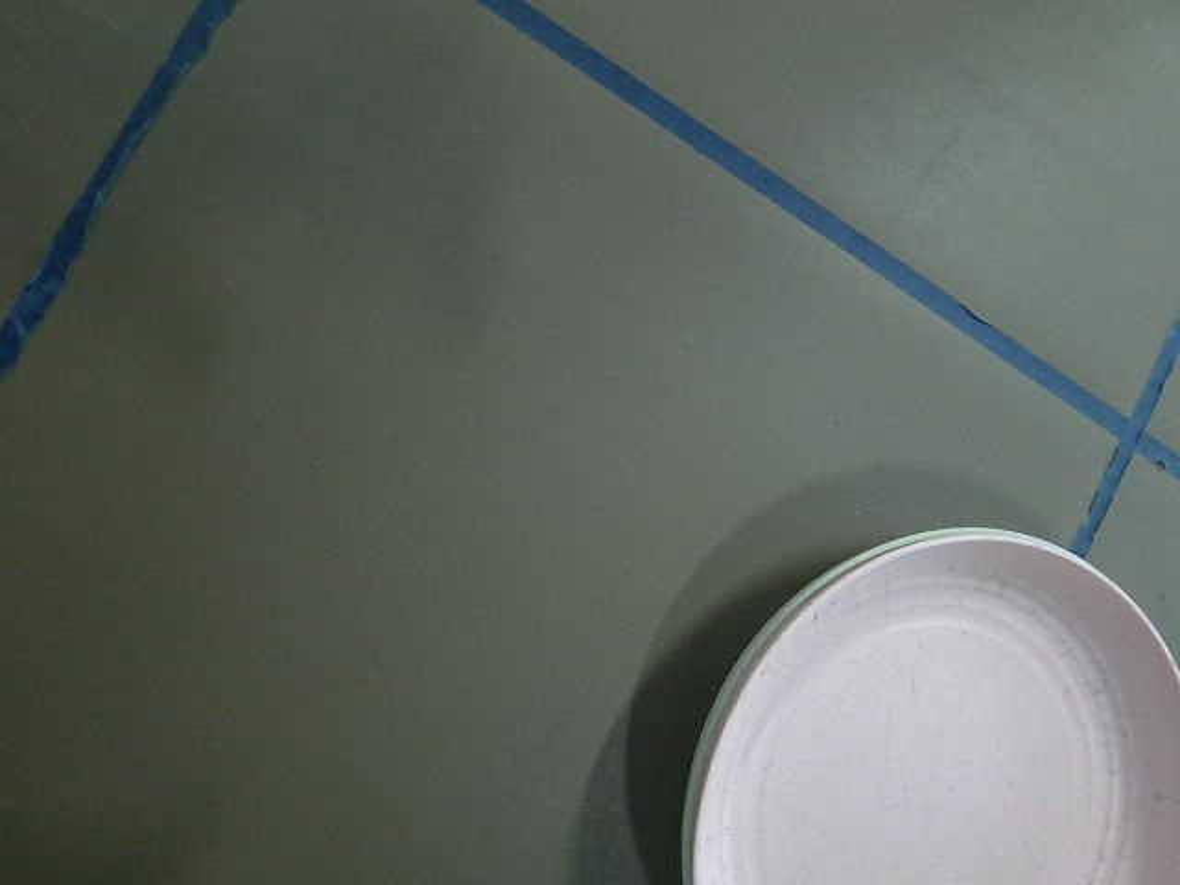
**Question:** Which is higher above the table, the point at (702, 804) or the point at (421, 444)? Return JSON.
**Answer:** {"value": "point at (702, 804)"}

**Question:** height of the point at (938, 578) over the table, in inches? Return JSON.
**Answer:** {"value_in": 0.7}

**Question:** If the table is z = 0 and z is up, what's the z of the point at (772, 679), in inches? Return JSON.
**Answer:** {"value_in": 0.8}

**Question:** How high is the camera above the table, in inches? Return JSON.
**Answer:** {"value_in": 12.3}

